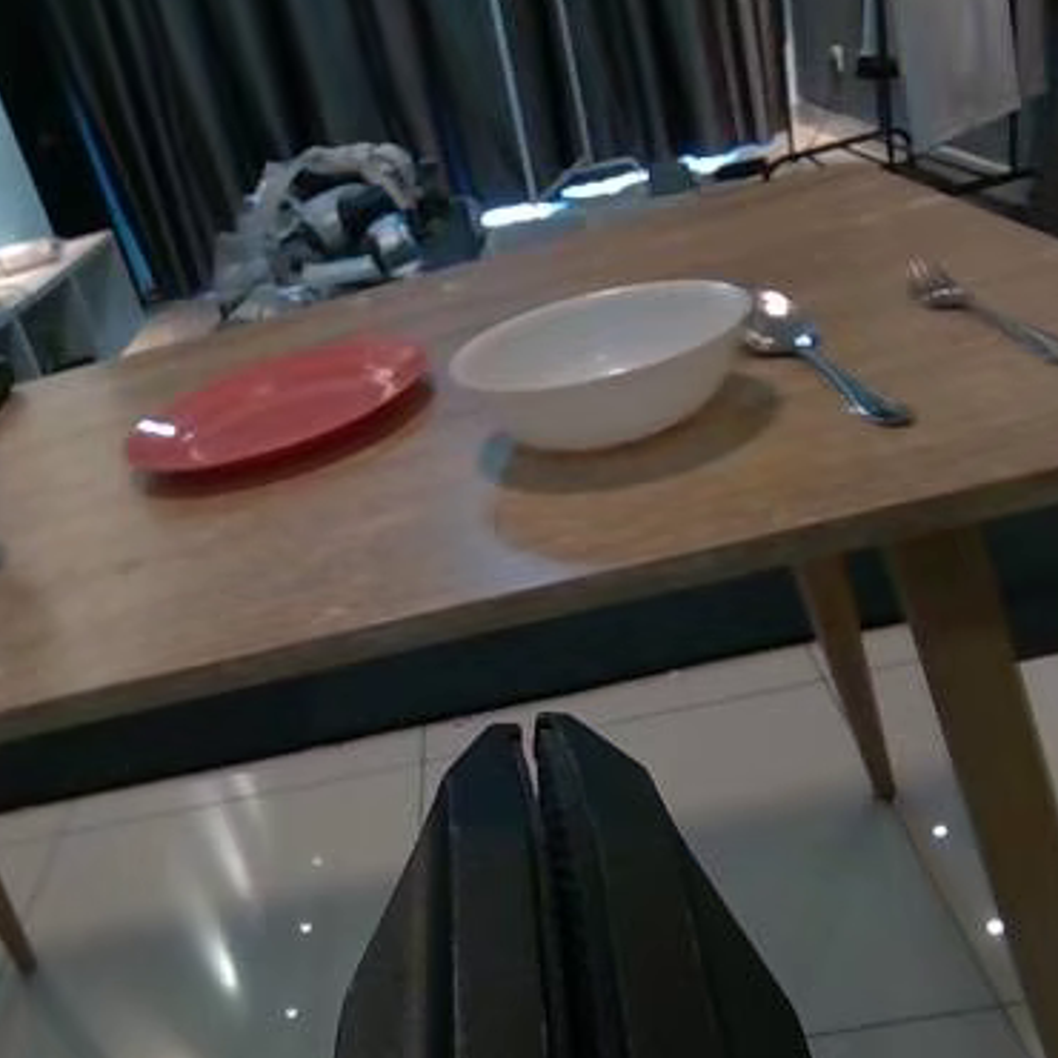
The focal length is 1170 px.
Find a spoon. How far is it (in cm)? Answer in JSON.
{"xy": [782, 333], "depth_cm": 65.3}
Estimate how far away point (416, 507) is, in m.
0.612
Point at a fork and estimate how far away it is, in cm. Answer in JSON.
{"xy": [933, 290], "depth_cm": 67.1}
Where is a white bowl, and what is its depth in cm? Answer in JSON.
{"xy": [584, 393], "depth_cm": 54.7}
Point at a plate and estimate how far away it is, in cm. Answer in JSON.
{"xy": [273, 407], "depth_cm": 84.7}
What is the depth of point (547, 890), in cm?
8.2
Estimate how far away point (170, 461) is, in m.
0.787
